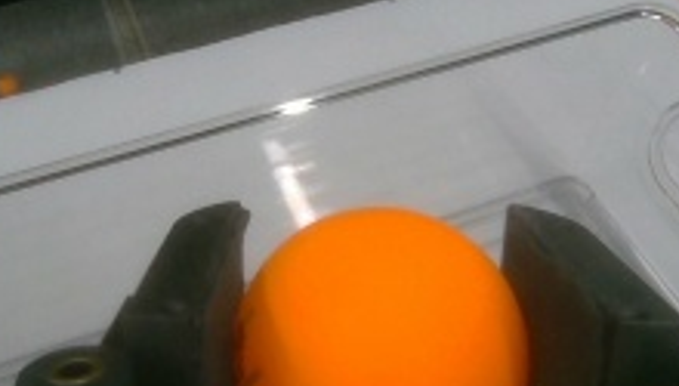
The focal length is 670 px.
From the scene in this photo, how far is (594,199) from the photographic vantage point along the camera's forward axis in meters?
0.238

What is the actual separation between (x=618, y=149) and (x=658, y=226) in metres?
0.031

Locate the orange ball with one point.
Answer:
[378, 353]

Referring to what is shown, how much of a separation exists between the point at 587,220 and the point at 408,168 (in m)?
0.064

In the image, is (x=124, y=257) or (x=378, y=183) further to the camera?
(x=378, y=183)

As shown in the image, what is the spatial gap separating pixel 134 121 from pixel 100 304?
0.264 ft

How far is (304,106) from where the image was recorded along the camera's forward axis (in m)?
0.171

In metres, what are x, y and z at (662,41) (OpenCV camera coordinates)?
(0.090, -0.042, 0.192)

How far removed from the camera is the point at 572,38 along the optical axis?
0.187 meters

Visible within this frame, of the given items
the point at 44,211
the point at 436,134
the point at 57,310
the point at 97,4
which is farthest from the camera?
the point at 97,4

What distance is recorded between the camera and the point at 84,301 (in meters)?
0.206

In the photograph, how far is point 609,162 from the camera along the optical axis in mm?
234

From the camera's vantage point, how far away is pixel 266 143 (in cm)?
24.8

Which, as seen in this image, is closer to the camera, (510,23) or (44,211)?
(44,211)

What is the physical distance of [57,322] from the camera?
0.660 feet

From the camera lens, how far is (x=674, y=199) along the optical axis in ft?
0.689

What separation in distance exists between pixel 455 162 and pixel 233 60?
102 millimetres

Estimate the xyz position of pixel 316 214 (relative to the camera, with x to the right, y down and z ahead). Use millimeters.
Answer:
(-8, 8, 231)
